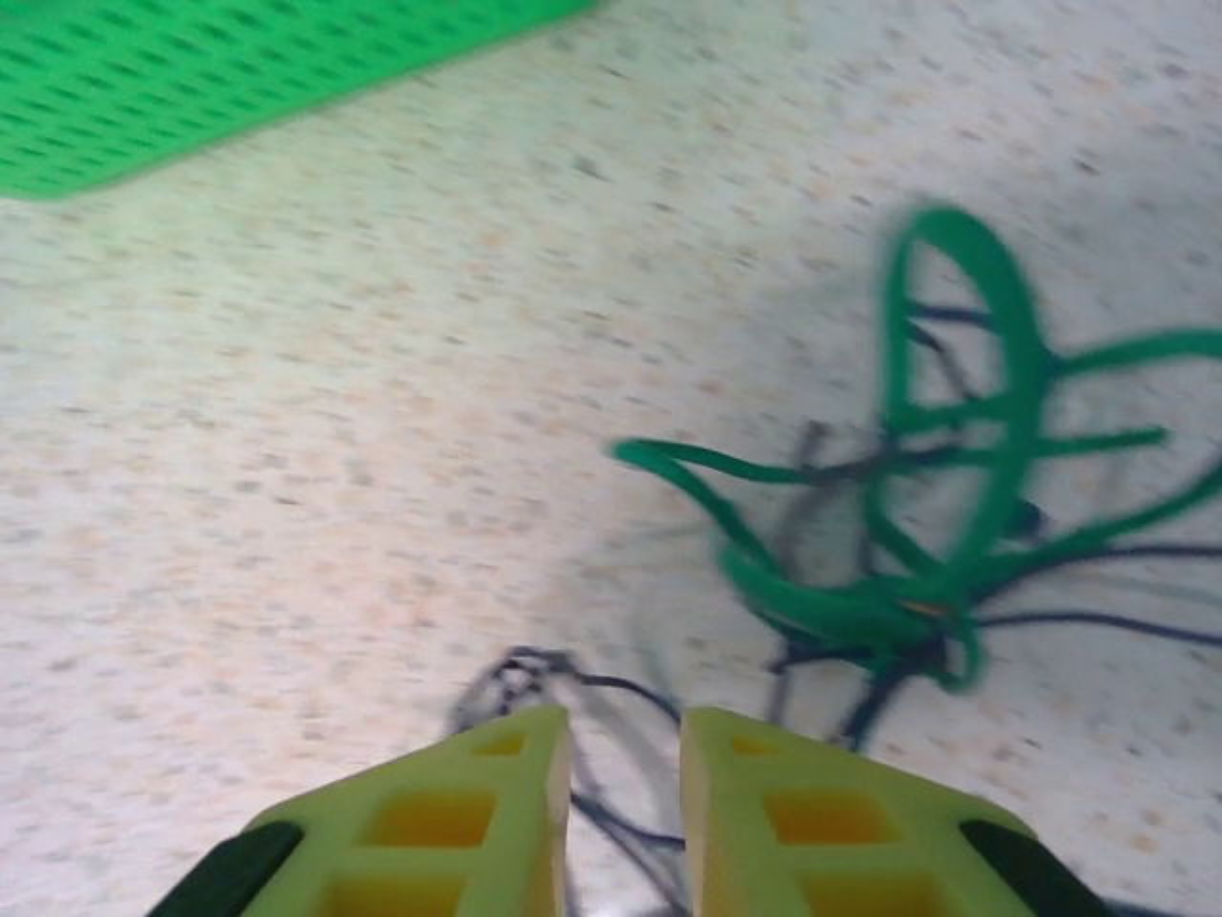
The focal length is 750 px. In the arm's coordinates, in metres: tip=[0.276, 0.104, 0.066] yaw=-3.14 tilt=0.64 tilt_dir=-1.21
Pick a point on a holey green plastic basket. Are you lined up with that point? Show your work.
Holey green plastic basket: pixel (117, 86)
Going straight down, the gripper lands at: (697, 679)
Gap right in the picture ≈ -0.110 m
Gap up in the picture ≈ 0.120 m
Picture right, in the arm's axes = (cos(yaw), sin(yaw)) = (cos(-3.14), sin(-3.14)) = (-1.000, -0.002)
Picture up, in the arm's axes = (-sin(yaw), cos(yaw)) = (0.002, -1.000)
Move = gap right · picture right + gap up · picture up = -0.110 · (-1.000, -0.002) + 0.120 · (0.002, -1.000) = (0.110, -0.120) m
New position = tip + move = (0.276, 0.104) + (0.110, -0.120) = (0.386, -0.016) m
Length of the move = √(0.110² + (-0.120)²) = 0.163 m
Lined up (within 0.02 m)? 0.163 ≥ 0.02, so no
